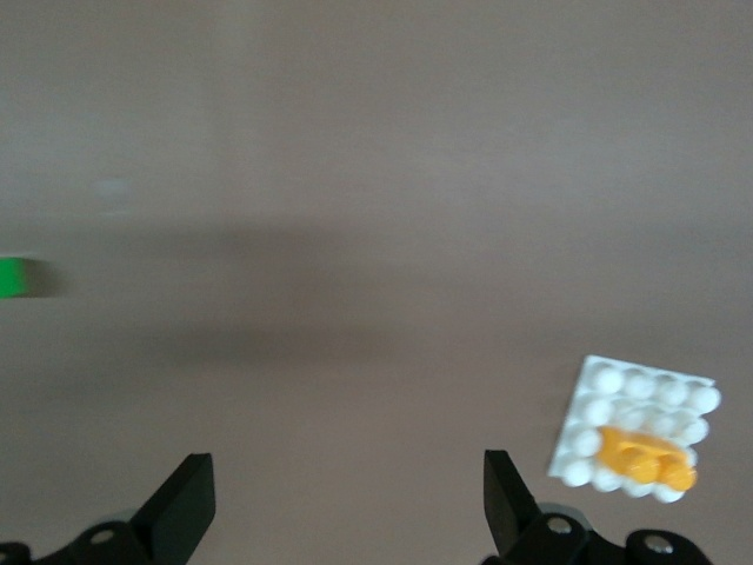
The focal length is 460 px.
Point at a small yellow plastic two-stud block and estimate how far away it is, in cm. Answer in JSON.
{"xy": [644, 458], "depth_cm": 38.6}
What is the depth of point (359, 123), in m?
0.37
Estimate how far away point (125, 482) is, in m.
0.43
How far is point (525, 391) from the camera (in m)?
0.43
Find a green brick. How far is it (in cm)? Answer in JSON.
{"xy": [12, 267], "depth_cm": 38.0}
